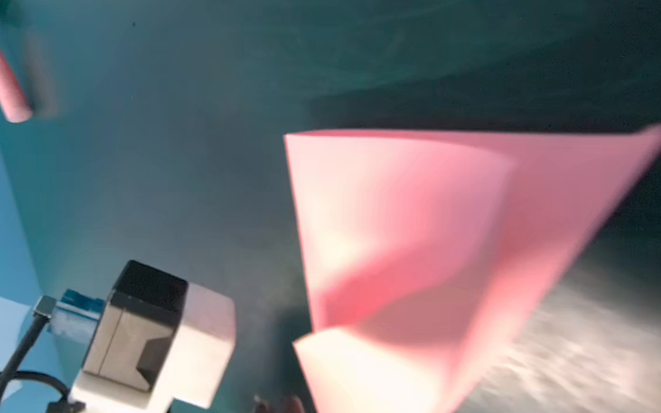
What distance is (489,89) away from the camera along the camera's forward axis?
108 mm

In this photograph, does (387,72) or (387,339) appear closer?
(387,72)

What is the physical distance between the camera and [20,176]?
0.51m

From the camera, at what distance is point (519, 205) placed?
0.11m

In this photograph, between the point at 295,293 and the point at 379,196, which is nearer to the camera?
the point at 379,196

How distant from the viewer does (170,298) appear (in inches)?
4.97

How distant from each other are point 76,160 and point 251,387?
0.26m

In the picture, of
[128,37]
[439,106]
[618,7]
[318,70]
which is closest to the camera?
[618,7]

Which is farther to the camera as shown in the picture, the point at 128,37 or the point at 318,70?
the point at 128,37

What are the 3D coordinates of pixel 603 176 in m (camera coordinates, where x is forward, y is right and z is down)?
(0.099, 0.059, -0.006)

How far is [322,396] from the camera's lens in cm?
17.4

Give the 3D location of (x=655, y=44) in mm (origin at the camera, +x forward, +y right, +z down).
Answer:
(89, 62, -30)

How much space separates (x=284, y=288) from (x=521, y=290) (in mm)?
97

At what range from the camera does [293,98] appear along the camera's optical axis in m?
0.15

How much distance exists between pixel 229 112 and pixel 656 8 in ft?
0.46

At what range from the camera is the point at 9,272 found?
604 mm

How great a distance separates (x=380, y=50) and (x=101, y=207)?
0.29m

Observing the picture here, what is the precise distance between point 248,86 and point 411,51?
0.07 m

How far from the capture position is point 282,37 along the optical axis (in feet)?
0.47

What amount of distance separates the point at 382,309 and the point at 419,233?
3.2cm

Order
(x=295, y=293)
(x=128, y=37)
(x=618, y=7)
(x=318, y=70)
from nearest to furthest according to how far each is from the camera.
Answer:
(x=618, y=7), (x=318, y=70), (x=295, y=293), (x=128, y=37)

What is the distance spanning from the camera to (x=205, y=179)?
0.20 metres

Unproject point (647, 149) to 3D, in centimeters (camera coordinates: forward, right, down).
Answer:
(9.3, 6.4, -1.1)
